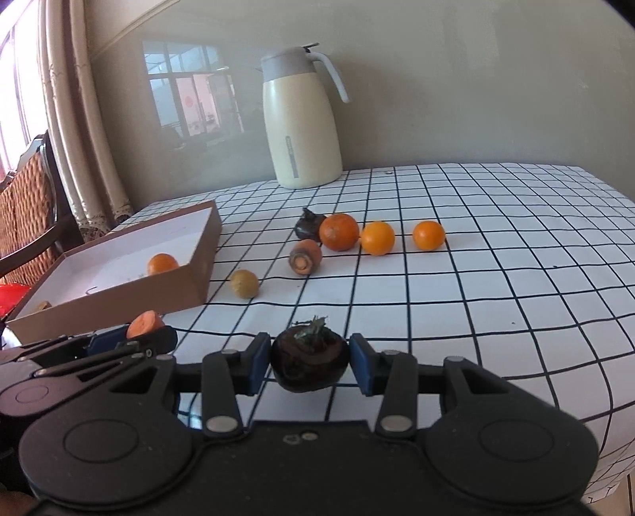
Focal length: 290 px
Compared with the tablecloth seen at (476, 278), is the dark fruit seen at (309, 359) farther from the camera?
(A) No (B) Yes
A
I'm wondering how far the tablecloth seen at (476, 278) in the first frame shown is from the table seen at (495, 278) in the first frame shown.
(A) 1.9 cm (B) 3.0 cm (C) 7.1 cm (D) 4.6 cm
A
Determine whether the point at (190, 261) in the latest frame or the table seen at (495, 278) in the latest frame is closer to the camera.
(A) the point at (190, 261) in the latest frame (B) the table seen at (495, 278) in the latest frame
B
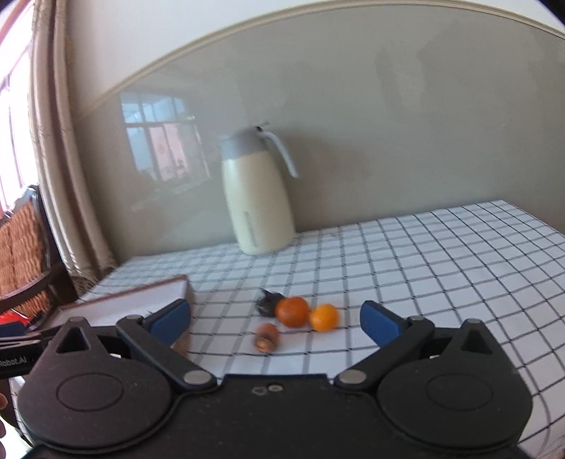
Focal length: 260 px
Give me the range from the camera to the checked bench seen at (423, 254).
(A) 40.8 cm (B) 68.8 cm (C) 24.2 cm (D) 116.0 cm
A
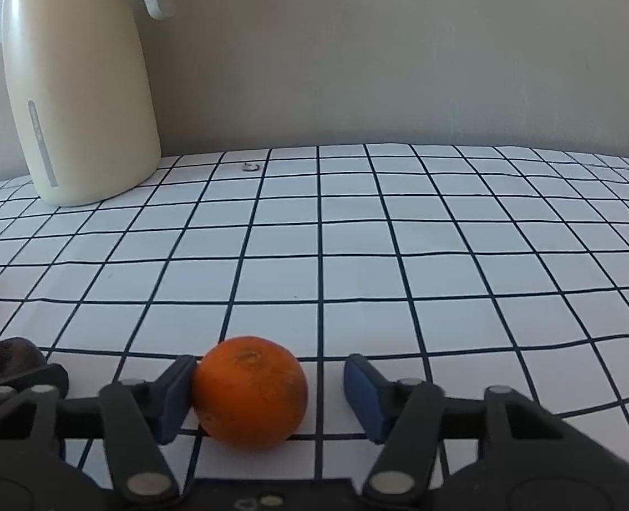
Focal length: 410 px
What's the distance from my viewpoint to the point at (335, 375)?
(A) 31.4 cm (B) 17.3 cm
B
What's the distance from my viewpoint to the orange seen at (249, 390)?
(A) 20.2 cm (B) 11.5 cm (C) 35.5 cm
B
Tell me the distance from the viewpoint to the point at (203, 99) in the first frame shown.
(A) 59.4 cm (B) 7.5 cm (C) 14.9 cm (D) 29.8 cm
A
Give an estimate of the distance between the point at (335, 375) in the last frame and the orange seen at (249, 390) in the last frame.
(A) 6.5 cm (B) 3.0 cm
A
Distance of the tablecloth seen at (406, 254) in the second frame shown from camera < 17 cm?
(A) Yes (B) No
B
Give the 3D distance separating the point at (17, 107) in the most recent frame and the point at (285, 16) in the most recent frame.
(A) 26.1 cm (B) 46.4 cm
A
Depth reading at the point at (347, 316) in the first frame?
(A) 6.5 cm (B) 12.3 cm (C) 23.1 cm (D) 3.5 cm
C
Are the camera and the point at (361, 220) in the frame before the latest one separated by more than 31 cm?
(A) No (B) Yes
B
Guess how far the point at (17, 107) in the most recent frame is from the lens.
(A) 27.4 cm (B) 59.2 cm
A
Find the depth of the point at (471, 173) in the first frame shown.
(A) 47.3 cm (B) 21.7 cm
A
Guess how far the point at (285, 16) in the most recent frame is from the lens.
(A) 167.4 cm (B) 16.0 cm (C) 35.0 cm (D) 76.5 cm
C
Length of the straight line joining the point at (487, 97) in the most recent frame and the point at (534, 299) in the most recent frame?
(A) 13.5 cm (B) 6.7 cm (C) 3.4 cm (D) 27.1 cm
D
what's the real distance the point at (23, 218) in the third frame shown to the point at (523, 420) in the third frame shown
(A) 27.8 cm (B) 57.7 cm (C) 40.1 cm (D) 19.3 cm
C
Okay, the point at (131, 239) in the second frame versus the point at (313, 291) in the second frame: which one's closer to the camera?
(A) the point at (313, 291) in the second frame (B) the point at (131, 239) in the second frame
A
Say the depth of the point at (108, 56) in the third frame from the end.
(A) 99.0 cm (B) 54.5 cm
B
